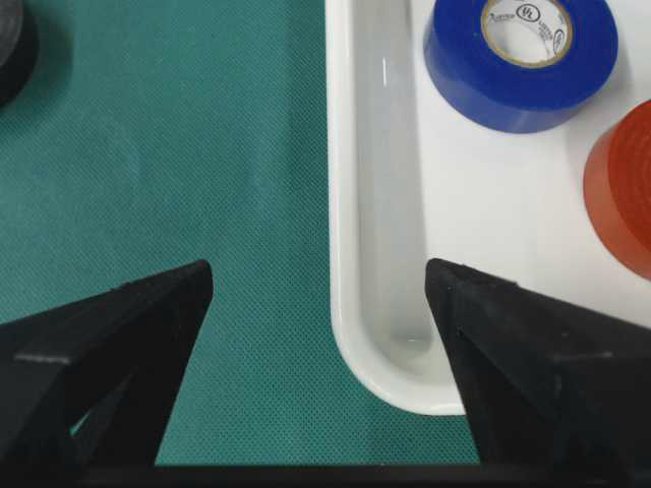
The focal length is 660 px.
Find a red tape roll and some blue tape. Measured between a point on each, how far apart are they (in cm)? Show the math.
Red tape roll: at (617, 168), depth ≈ 24.4 cm
Blue tape: at (507, 97), depth ≈ 24.9 cm
Offset in the image plane ≈ 4.8 cm
Depth offset = 24.9 - 24.4 = 0.5 cm
Straight-line distance = √(offset in the image plane² + depth offset²) = √(4.8² + 0.5²) = 4.8 cm
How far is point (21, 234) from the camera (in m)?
0.241
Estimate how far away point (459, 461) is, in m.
0.230
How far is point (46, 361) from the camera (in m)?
0.089
